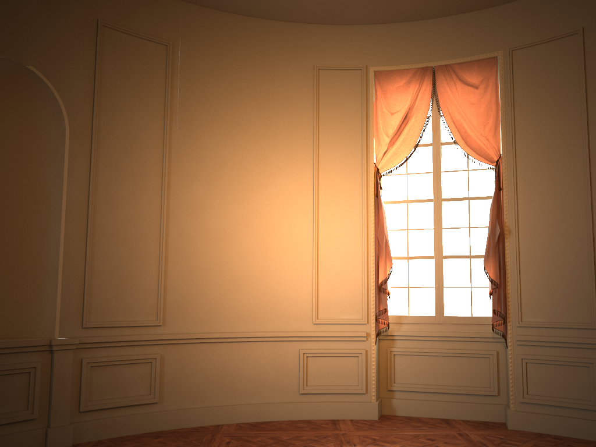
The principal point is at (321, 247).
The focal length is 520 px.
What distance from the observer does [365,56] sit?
5.70 metres

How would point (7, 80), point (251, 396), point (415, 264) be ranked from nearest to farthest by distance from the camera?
point (7, 80)
point (251, 396)
point (415, 264)

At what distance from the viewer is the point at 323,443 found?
4.41 m

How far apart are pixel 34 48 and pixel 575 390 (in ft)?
18.3

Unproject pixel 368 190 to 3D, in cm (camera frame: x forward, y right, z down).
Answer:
(555, 50, -62)

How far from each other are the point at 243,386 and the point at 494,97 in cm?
391

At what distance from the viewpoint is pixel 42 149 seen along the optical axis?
4.57 metres

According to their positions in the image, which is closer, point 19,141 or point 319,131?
point 19,141

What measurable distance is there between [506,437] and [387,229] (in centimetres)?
226

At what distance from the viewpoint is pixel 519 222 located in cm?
506

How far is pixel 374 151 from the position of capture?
5616mm

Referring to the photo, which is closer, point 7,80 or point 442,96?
point 7,80

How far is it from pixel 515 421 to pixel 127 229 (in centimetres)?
407

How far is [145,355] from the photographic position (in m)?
4.78

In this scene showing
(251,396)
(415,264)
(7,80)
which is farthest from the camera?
(415,264)

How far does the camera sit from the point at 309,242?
5.48 meters

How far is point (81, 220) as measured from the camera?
14.9 feet

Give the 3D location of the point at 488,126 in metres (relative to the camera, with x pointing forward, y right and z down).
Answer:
(5.31, 1.72, -1.24)

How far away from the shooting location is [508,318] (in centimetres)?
503

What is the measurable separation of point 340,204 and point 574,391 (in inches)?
113

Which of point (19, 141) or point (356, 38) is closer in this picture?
point (19, 141)

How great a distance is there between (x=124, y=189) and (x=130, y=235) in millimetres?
432

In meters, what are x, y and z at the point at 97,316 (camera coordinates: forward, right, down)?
(4.57, -1.99, 0.61)
